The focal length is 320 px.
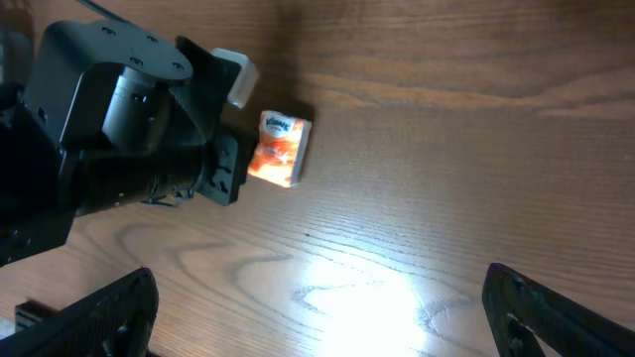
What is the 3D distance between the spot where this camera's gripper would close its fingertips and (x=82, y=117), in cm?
15.7

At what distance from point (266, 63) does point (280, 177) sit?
135mm

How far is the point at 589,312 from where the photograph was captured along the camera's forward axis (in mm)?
66

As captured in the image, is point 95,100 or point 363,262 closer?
point 95,100

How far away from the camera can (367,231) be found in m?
0.343

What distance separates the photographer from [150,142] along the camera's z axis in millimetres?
202

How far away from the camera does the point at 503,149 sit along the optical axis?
0.950ft

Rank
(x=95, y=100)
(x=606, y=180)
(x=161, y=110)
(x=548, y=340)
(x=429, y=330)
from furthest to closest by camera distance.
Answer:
(x=429, y=330)
(x=606, y=180)
(x=161, y=110)
(x=95, y=100)
(x=548, y=340)

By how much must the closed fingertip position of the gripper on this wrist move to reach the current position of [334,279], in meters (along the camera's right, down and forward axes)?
(0.023, 0.079, 0.265)

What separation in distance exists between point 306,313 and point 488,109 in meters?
0.292

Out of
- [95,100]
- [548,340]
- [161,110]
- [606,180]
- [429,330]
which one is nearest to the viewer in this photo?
[548,340]

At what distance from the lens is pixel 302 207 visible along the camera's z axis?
36.9 cm

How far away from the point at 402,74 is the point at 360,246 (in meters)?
0.182

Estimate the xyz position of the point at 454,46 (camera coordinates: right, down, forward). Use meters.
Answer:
(0.131, -0.122, 0.299)

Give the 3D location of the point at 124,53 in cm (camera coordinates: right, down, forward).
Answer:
(-10.2, -6.7, 17.1)

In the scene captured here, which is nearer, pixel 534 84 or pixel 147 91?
pixel 147 91

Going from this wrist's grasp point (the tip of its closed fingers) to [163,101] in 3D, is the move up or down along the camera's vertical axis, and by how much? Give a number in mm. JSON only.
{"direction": "up", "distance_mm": 80}

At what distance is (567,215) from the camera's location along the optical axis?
27.5 cm

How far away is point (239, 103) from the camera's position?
29.0cm

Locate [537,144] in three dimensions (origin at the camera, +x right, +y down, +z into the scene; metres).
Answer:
(0.195, -0.029, 0.280)

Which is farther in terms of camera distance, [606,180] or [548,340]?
[606,180]

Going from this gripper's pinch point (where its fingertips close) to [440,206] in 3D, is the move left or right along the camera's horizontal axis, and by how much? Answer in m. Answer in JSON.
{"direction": "right", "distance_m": 0.123}

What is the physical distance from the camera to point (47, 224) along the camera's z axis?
173 millimetres

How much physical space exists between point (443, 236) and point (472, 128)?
4.21 inches

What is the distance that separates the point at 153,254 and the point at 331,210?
0.284 m

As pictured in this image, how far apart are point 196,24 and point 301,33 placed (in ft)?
0.486

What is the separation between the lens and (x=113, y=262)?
497mm
